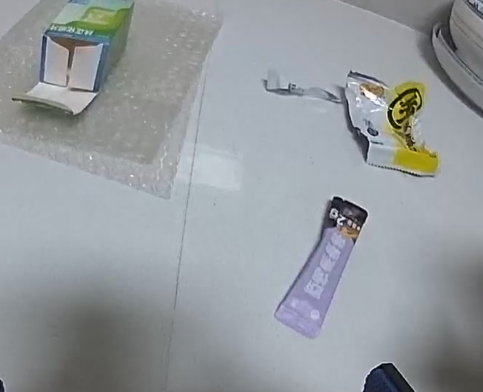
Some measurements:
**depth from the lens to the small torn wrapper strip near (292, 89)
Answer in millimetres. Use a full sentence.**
From the viewpoint of this photo, the small torn wrapper strip near (292, 89) is 377 millimetres away.

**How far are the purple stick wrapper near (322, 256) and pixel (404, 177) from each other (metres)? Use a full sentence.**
The 3D distance between the purple stick wrapper near (322, 256) and pixel (404, 177) comes to 0.131 metres.

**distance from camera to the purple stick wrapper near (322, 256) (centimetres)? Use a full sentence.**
Along the camera's viewing axis, the purple stick wrapper near (322, 256) is 26.9 centimetres out.

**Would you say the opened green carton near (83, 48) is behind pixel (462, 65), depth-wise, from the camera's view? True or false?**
False.

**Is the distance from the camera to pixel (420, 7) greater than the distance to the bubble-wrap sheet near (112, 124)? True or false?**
True.

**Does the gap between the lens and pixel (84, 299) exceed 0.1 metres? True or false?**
True.

